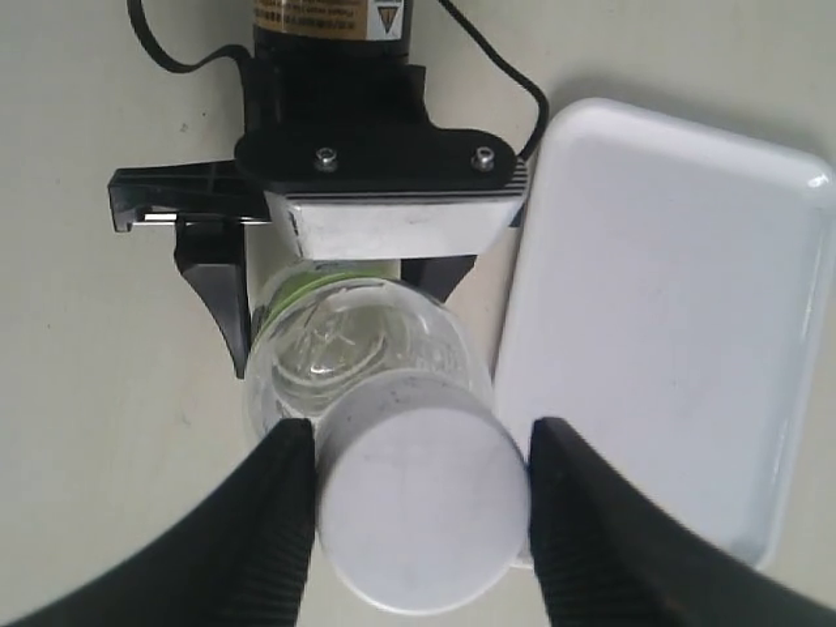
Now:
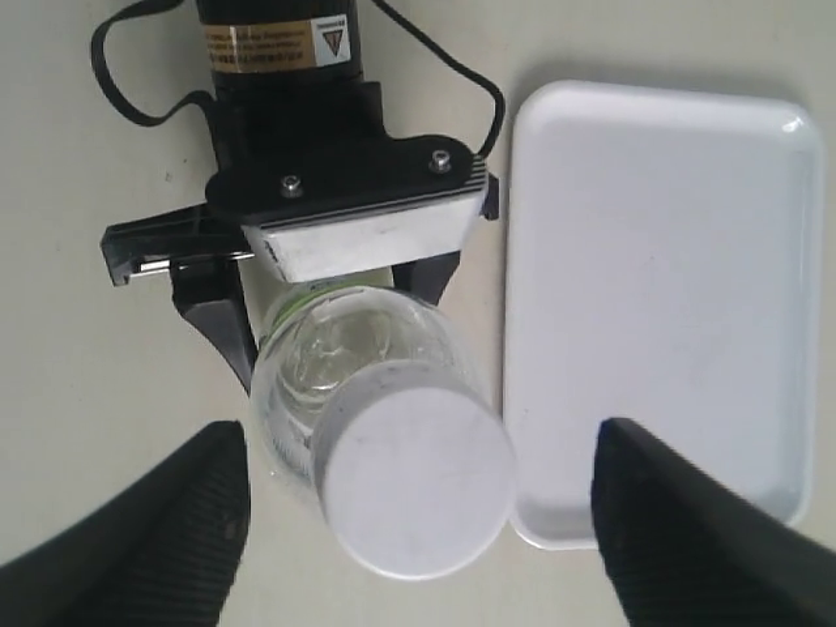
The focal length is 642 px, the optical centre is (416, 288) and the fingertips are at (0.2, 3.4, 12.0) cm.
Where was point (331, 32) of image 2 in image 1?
[386, 7]
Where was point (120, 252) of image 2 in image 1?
[127, 198]
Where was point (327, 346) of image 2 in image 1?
[333, 334]
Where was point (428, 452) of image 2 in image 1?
[437, 480]
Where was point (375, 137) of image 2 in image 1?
[417, 123]
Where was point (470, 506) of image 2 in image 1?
[474, 544]
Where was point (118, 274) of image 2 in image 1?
[121, 220]
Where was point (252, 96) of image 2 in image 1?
[294, 59]
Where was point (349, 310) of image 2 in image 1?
[365, 303]
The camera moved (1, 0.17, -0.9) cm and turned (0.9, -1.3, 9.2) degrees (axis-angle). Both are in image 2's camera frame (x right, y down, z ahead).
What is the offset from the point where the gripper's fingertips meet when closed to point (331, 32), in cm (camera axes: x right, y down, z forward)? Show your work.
In image 1: (386, 7)
Lens distortion: small
Without the rotation = (386, 7) rotated by (-0.9, 1.3, -9.2) degrees = (357, 26)
Disparity in x = 357 - 331 = 26 px
Pixels from centre = 357 - 416 = -59 px
Depth = (focal length * move right - pixels from centre * move ahead) / disparity = (642 * 1 - (-59) * (-0.9)) / 26 = (642 - 53.1) / 26 = 588.9 / 26 = 22.6 cm
Right of the camera = (x - centre x) * depth / focal length = (331 - 416) * 22.6 / 642 = -3.0 cm
Down from the camera = (y - centre y) * depth / focal length = (32 - 288) * 22.6 / 642 = -9.0 cm
Offset = (right, down, depth) - fingertips = (-3.0, -9.0, 22.6) - (0.2, 3.4, 12.0) = (-3.2, -12.4, 10.6) cm
Is that point where the fingertips would close? no
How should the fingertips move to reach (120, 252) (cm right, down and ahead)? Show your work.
In image 1: (127, 198)
Lens distortion: small
Without the rotation = (127, 198) rotated by (-0.9, 1.3, -9.2) degrees = (135, 255)
Disparity in x = 135 - 120 = 15 px
Pixels from centre = 135 - 416 = -281 px
Depth = (focal length * move right - pixels from centre * move ahead) / disparity = (642 * 1 - (-281) * (-0.9)) / 15 = (642 - 252.9) / 15 = 389.1 / 15 = 25.9 cm
Right of the camera ≈ -11.8 cm
Down from the camera ≈ -1.4 cm
Offset = (right, down, depth) - fingertips = (-11.8, -1.4, 25.9) - (0.2, 3.4, 12.0) = (-12.0, -4.8, 13.9) cm
Is that point where the fingertips would close? no
